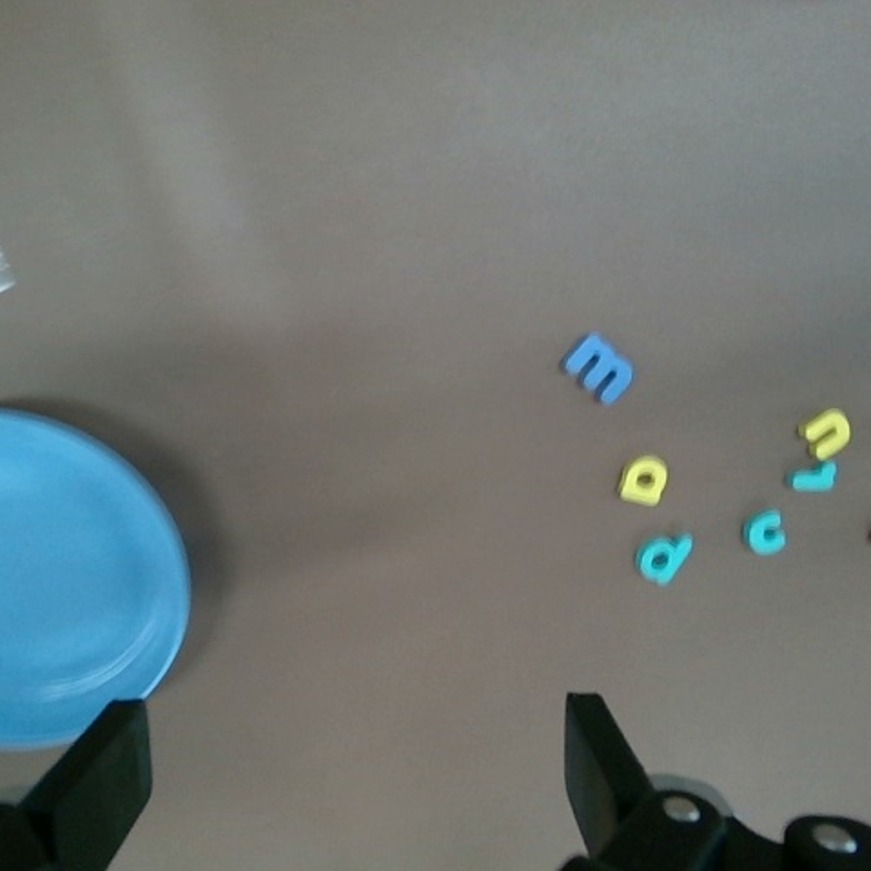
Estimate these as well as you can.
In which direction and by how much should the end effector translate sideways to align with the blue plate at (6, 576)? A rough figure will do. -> 22 cm to the left.
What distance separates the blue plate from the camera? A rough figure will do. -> 39 cm.
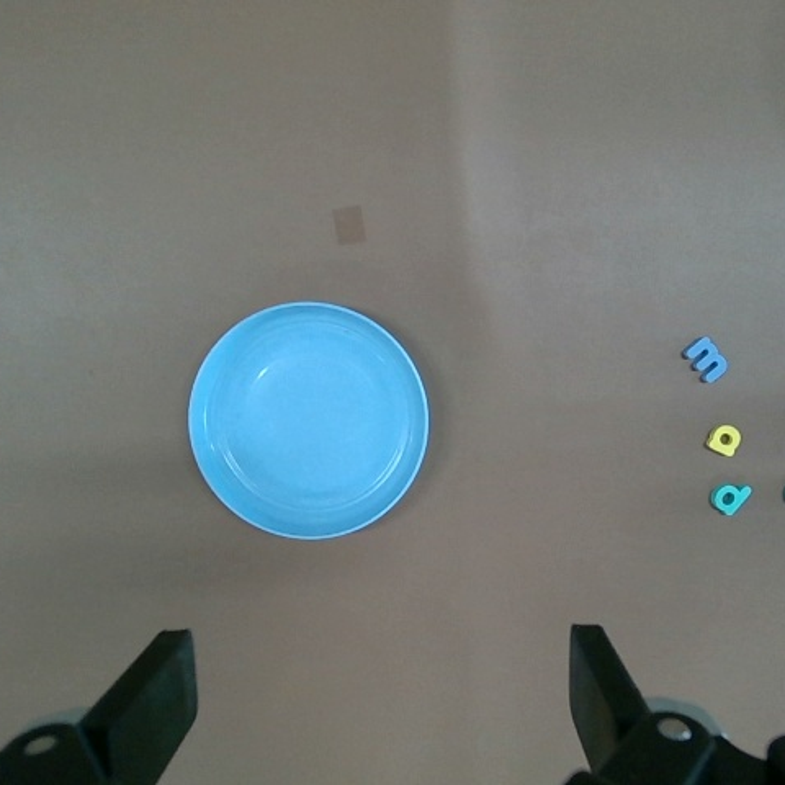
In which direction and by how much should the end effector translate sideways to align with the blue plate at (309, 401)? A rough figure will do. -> 9 cm to the left.
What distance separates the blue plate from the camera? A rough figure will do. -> 54 cm.
